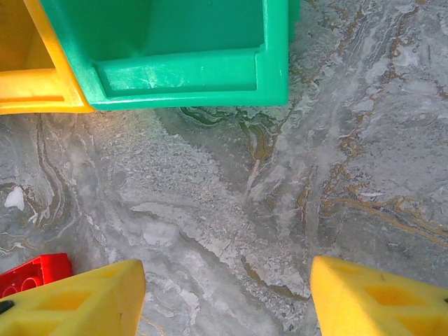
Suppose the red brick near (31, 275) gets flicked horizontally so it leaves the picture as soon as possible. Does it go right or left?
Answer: left
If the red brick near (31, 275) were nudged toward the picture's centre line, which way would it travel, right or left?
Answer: right
